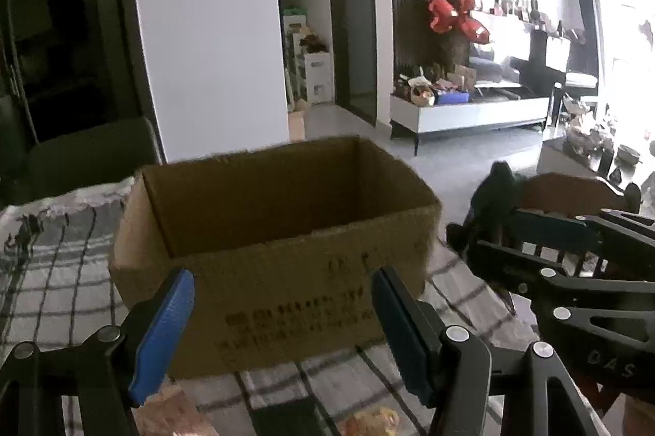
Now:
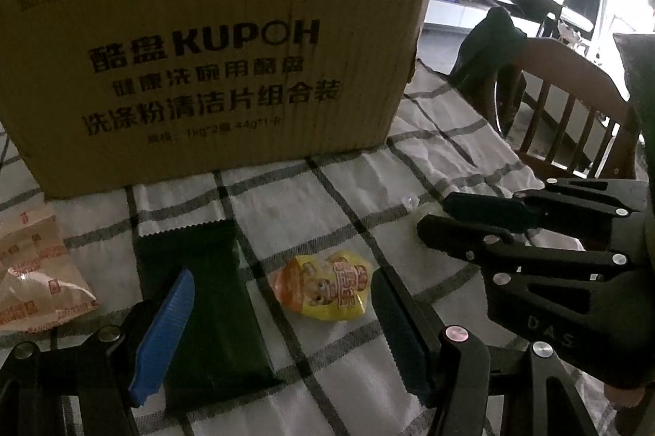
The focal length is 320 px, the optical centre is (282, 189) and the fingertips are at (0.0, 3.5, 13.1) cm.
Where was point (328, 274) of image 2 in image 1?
[372, 423]
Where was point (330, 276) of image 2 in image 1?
[373, 424]
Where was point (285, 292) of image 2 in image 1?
[347, 433]
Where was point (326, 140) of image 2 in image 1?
[368, 335]
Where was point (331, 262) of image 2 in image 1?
[374, 416]
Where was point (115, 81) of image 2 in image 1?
[239, 328]
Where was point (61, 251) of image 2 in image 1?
[201, 418]
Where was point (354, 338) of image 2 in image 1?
out of view
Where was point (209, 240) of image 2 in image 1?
[299, 407]
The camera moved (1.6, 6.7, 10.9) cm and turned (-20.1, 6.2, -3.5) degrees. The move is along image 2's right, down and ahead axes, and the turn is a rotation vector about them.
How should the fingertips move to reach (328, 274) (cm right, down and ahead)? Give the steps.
Match in image 1: (372, 423)
Lens distortion: too large to triangulate
Estimated depth: about 13.6 cm
Right of the camera: about 2.0 cm
Down from the camera: about 3.8 cm
From the fingertips = (right, down, depth) - fingertips = (2.0, 3.8, 13.6) - (0.0, 3.5, 13.1) = (2.0, 0.3, 0.5) cm
Would closing now pinch that exact spot? maybe
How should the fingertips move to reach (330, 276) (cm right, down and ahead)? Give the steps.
Match in image 1: (373, 424)
Lens distortion: too large to triangulate
Estimated depth: about 13.5 cm
Right of the camera = (x - centre x) * depth / focal length = (330 - 282) * 13.5 / 320 = 2.0 cm
Down from the camera = (y - centre y) * depth / focal length = (276 - 189) * 13.5 / 320 = 3.7 cm
From the fingertips = (right, down, depth) - fingertips = (2.0, 3.7, 13.5) - (0.0, 3.5, 13.1) = (2.0, 0.2, 0.4) cm
Would closing now pinch that exact spot? maybe
